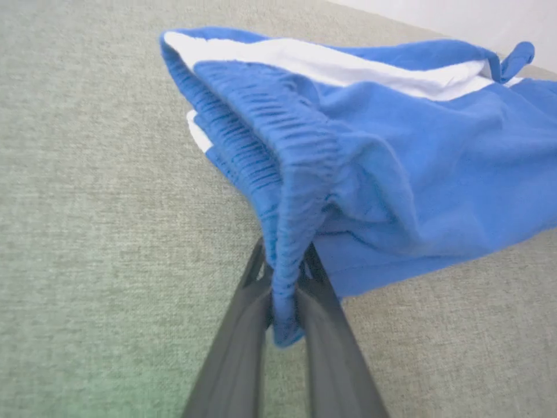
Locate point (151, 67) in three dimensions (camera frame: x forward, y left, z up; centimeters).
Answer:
(15.6, 6.9, 7.7)

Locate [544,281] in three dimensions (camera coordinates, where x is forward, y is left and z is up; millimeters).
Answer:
(149, -149, -41)

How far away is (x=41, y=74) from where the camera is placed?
0.139m

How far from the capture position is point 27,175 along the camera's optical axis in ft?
0.373

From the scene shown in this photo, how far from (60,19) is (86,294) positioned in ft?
0.544

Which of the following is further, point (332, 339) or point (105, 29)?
point (105, 29)

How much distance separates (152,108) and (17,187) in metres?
0.064

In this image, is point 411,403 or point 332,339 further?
point 411,403

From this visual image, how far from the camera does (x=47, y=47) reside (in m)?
0.149

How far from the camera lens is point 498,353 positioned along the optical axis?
127 mm

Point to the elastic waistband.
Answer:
[296, 162]

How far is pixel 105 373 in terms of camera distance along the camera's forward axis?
93 millimetres

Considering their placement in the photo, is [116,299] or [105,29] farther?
[105,29]

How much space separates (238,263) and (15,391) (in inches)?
3.04

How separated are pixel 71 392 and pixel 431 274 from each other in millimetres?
146

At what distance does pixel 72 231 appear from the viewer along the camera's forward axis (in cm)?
10.8

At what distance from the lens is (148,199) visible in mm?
119

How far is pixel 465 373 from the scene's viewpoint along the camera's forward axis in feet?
0.392
